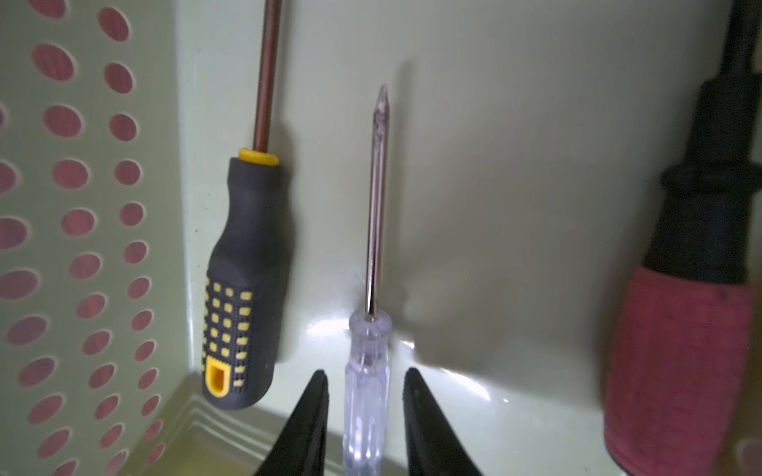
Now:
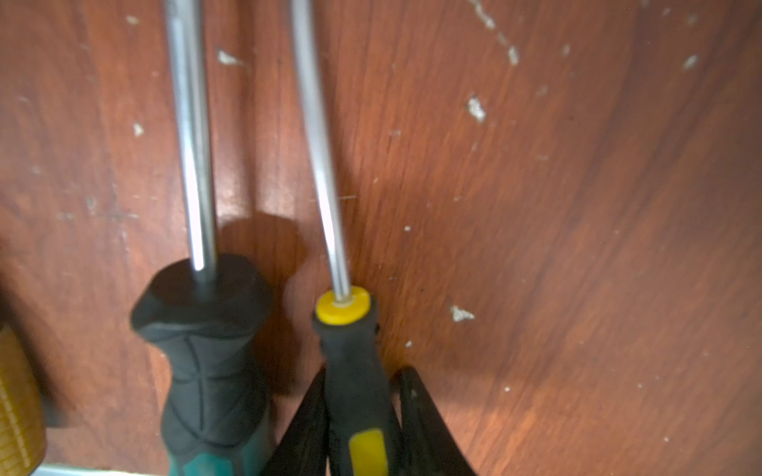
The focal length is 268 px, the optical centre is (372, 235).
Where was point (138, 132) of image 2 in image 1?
out of view
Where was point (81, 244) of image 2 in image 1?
out of view
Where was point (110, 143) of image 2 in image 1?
out of view
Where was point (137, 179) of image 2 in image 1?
out of view
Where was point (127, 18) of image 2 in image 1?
out of view
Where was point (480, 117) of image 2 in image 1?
out of view
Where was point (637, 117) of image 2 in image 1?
out of view
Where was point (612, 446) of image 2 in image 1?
out of view
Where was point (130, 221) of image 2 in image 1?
out of view
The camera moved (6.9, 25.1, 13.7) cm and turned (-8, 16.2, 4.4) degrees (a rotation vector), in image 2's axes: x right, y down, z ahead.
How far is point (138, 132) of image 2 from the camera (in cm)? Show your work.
In image 1: out of view, so can't triangulate
Depth ≈ 6.2 cm
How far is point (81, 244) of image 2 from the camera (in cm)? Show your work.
In image 1: out of view, so can't triangulate
Depth ≈ 7.3 cm
